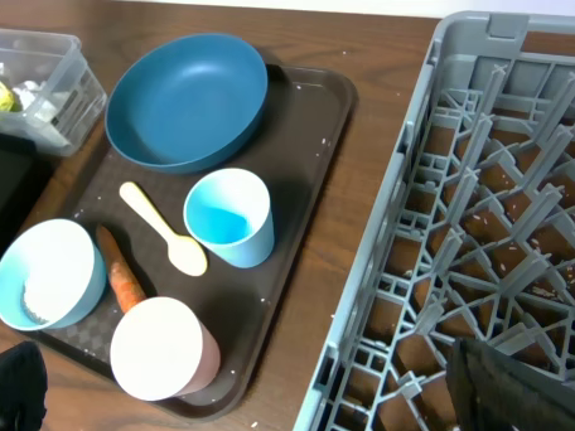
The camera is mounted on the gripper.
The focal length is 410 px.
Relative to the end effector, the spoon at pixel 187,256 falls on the left.
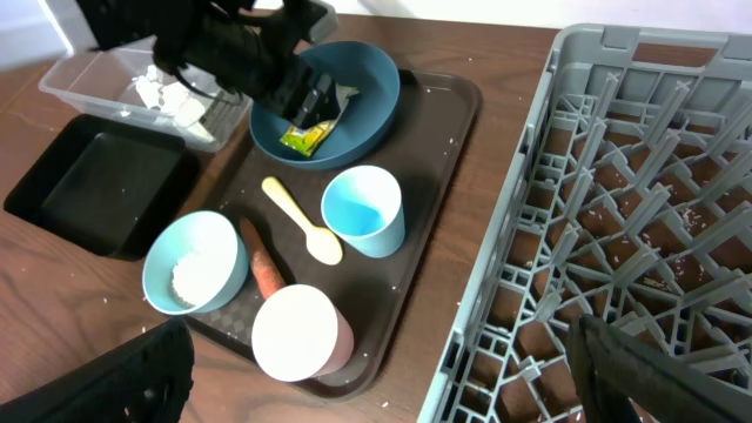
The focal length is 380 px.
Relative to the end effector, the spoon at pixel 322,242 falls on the left.
